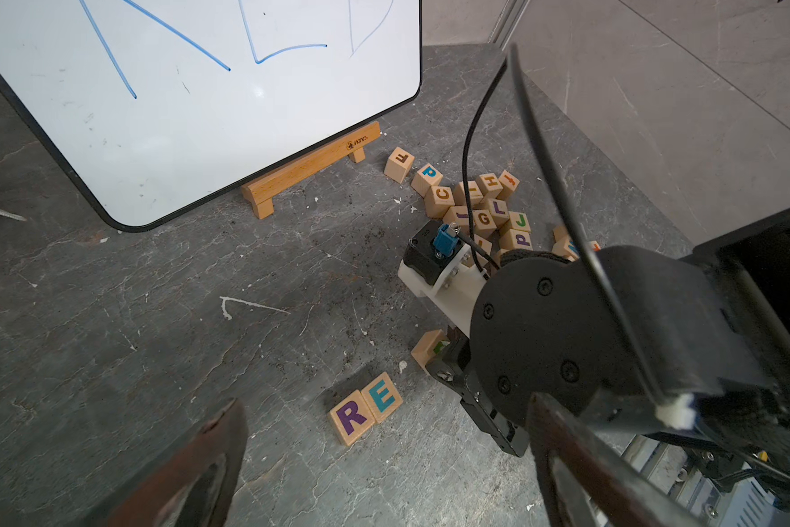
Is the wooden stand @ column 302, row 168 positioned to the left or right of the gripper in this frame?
left
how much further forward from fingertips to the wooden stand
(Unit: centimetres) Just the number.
27.4
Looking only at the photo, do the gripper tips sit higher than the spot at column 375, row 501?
yes
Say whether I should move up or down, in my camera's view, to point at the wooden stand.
up
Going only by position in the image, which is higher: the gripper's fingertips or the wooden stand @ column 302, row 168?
the wooden stand @ column 302, row 168
